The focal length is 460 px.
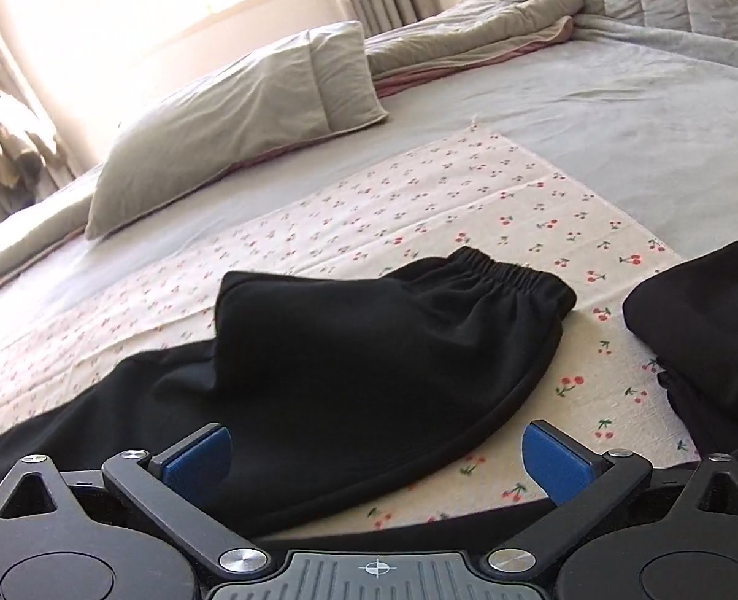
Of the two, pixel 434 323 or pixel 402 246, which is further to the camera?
pixel 402 246

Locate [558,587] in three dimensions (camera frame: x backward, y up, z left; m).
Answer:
(-0.048, -0.037, -0.025)

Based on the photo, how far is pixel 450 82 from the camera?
0.847m

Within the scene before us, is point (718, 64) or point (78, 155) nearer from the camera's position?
point (718, 64)

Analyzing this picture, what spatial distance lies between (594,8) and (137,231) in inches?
44.16

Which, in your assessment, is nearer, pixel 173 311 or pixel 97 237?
pixel 173 311

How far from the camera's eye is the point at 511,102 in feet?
2.087

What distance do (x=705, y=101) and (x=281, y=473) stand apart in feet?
2.218

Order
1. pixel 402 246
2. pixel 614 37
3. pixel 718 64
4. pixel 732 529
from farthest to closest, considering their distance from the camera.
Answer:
1. pixel 614 37
2. pixel 718 64
3. pixel 402 246
4. pixel 732 529

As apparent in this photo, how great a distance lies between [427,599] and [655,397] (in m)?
0.222

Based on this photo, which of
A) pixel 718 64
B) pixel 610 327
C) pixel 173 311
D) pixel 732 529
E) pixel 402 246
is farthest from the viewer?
pixel 718 64

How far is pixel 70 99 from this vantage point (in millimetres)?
1914

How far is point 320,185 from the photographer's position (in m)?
0.614

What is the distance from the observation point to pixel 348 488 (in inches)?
8.86

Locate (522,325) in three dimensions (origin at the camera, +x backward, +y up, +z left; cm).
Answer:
(-26.7, -1.5, -9.3)

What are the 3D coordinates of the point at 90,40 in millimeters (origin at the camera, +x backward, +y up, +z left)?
(-1808, 1389, 1479)

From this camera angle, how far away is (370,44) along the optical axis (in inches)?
38.08

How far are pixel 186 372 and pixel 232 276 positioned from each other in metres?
0.092

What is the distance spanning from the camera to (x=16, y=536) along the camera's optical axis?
49mm

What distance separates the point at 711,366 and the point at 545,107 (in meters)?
0.521

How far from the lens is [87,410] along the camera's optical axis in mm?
320

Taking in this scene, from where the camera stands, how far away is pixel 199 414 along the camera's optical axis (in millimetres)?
313

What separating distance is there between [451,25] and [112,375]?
3.695ft
